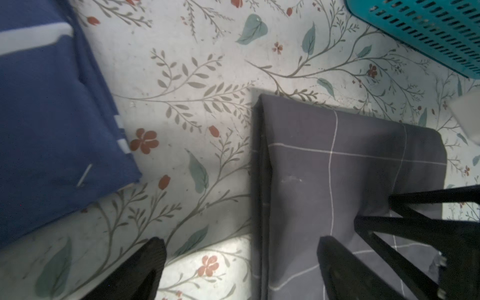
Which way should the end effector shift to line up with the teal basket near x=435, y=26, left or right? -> right
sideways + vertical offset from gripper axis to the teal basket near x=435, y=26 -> right 205 mm / up 116 mm
